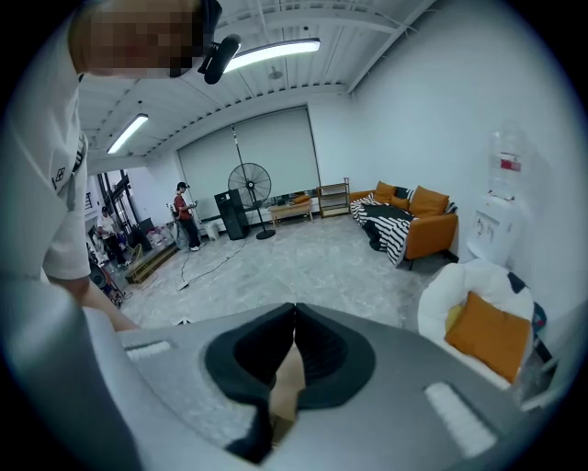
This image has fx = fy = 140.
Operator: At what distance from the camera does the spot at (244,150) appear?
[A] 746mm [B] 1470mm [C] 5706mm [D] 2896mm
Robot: [D] 2896mm
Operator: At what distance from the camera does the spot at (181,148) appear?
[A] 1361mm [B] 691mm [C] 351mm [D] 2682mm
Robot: [D] 2682mm
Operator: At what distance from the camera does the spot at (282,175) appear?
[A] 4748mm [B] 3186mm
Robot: [B] 3186mm
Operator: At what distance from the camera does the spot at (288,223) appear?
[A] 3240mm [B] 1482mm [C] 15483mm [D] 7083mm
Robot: [A] 3240mm
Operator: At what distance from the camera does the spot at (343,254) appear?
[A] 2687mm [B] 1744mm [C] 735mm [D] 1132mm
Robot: [B] 1744mm
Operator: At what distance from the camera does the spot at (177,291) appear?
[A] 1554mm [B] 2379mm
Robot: [A] 1554mm
